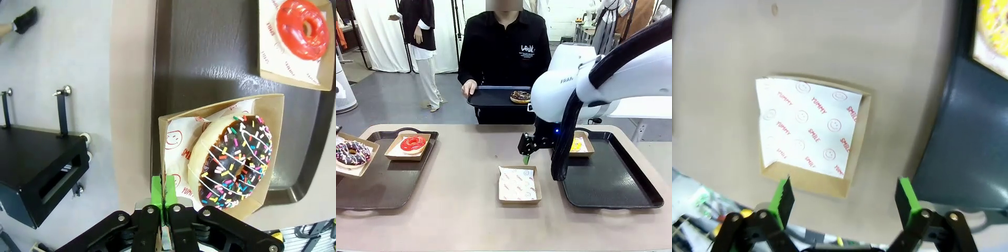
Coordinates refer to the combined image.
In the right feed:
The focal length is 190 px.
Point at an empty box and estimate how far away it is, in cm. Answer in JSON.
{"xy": [810, 126], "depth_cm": 25.1}
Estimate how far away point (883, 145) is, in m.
0.25
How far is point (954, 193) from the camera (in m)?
0.25
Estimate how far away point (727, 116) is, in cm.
27.0
